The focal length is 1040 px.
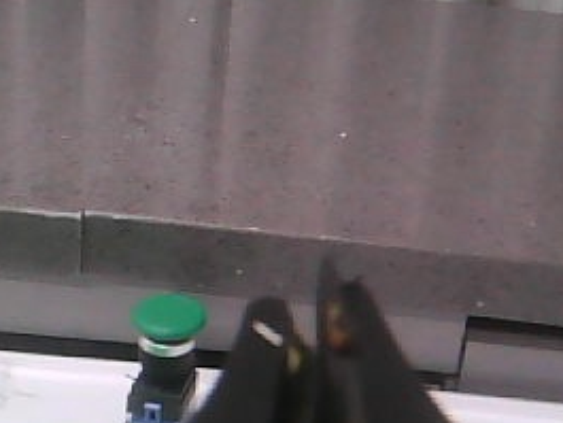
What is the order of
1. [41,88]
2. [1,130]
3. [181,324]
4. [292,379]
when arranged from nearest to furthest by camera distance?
[292,379] < [181,324] < [1,130] < [41,88]

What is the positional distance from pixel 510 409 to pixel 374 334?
0.551 metres

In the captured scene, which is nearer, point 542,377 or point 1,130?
point 542,377

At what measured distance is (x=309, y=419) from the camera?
0.095 meters

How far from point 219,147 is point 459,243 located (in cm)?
17.8

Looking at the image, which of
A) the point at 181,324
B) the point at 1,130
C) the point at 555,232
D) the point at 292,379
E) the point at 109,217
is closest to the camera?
the point at 292,379

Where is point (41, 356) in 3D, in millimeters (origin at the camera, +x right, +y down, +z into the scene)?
(-141, 84, 632)

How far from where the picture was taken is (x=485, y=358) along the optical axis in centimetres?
63.4

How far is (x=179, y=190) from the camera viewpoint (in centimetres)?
62.7

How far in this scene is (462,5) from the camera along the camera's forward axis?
109.9 centimetres

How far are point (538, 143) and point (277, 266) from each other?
26.4cm

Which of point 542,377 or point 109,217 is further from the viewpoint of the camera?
point 542,377

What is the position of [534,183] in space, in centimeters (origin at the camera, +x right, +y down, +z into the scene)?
(16.7, -1.8, 69.2)

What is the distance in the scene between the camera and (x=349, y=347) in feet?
0.327

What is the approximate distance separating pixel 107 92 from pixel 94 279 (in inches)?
7.90

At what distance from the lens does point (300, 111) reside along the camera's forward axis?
769mm

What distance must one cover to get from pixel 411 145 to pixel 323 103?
0.291 feet

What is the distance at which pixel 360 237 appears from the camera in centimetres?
59.7

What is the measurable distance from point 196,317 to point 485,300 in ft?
0.557

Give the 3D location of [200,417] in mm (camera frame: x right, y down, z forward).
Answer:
(-7, 17, 89)

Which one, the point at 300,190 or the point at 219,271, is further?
the point at 300,190

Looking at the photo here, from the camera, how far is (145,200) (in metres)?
0.610

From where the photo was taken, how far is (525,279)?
1.954ft
